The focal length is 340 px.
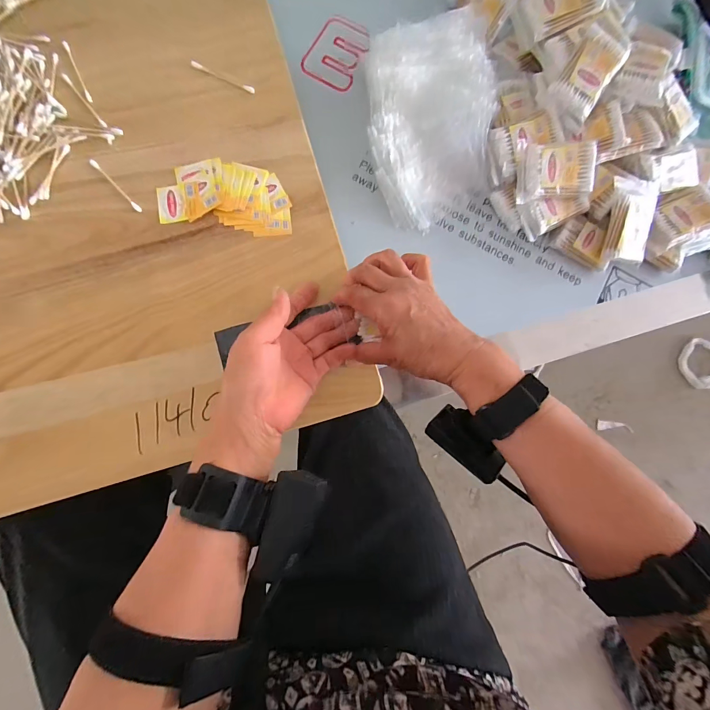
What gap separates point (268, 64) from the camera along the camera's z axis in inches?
14.79

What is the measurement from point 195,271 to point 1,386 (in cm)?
20.0

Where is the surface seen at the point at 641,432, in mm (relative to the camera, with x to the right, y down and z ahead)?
(790, 215, 945)

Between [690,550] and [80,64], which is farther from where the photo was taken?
[80,64]

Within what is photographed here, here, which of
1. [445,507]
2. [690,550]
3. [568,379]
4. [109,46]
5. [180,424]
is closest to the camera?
[690,550]

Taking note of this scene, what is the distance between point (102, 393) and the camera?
1.040ft

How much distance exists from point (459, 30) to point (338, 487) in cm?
53.1

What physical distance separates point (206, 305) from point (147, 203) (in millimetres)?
121

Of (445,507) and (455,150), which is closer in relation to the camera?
(455,150)

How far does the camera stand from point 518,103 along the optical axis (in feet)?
1.33

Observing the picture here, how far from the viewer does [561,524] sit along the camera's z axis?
23.2 centimetres

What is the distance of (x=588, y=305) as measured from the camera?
0.44 metres

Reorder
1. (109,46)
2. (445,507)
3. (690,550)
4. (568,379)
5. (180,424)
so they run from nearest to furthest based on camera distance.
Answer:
(690,550) → (180,424) → (109,46) → (445,507) → (568,379)

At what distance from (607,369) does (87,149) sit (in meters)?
1.14

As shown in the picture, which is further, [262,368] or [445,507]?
[445,507]

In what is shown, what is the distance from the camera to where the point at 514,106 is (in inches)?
16.05

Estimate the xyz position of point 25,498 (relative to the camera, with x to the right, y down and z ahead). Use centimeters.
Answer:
(-29.5, 12.8, 30.7)

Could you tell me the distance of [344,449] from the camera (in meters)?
0.37

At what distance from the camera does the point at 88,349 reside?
1.058 ft

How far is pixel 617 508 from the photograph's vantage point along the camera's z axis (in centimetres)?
21.4

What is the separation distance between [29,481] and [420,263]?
405 millimetres

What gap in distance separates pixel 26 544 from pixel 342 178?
0.49 metres

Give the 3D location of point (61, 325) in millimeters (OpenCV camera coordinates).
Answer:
(-278, -28, 324)
